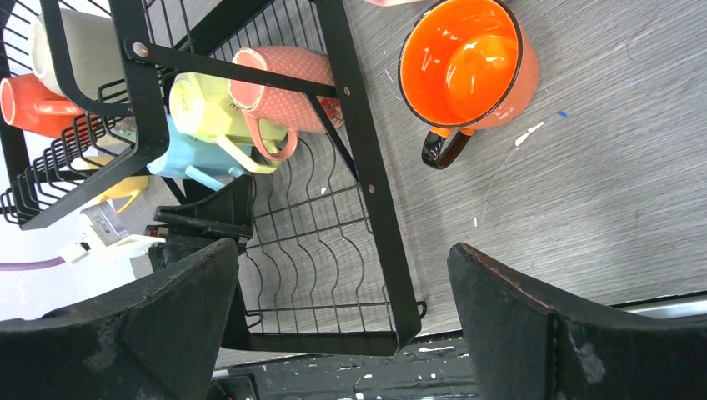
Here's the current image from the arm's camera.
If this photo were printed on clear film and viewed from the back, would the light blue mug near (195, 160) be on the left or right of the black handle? right
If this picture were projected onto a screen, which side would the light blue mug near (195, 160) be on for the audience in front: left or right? left
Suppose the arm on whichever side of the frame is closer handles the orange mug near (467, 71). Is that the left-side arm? no
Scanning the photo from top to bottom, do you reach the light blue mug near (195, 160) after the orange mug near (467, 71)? yes
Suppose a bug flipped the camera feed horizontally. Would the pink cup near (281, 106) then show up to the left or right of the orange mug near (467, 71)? right
